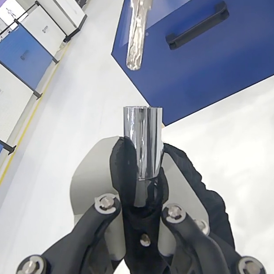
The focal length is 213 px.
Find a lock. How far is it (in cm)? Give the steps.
Location: (142, 143)
Edges: (142, 106), (144, 180)
Size in the image = sqrt((144 - 142)**2 + (180 - 106)**2) = 74 px
True size ~ 3.8 cm
Distance from the camera = focal length * true size / size in the image = 213 * 3.8 / 74 = 10.9 cm
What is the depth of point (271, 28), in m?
0.454
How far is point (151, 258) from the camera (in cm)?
10.7
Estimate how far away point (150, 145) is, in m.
0.110
